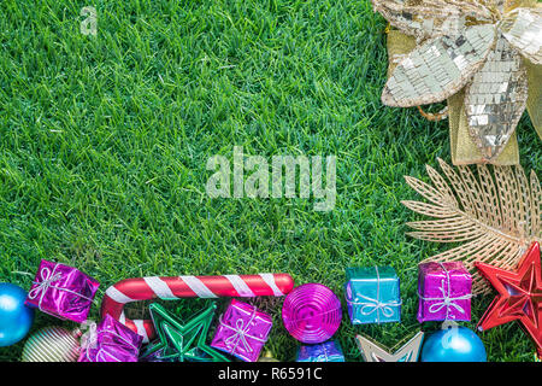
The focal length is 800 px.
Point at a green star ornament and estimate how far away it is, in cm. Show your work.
Location: (182, 337)
Endpoints: (154, 327), (229, 361)
Apparent size = sqrt((229 - 154)^2 + (361 - 327)^2) = 82 px
Physical size: about 5.0 cm
Distance = focal length * physical size / apparent size = 800 * 5.0 / 82 = 48.8 cm
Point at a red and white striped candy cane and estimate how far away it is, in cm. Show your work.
Location: (188, 291)
Endpoints: (101, 303), (292, 279)
Apparent size = sqrt((292 - 101)^2 + (303 - 279)^2) = 193 px
Physical size: about 11.8 cm
Distance = focal length * physical size / apparent size = 800 * 11.8 / 193 = 48.9 cm
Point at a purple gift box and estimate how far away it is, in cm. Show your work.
Location: (62, 291)
Endpoints: (33, 282), (92, 302)
Apparent size = sqrt((92 - 33)^2 + (302 - 282)^2) = 62 px
Physical size: about 3.7 cm
Distance = focal length * physical size / apparent size = 800 * 3.7 / 62 = 47.7 cm
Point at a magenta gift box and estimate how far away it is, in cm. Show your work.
Location: (111, 343)
Endpoints: (82, 345), (142, 339)
Apparent size = sqrt((142 - 82)^2 + (345 - 339)^2) = 60 px
Physical size: about 3.6 cm
Distance = focal length * physical size / apparent size = 800 * 3.6 / 60 = 48.0 cm
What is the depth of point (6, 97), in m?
0.521
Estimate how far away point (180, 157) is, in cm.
51.7
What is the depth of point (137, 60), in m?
0.526
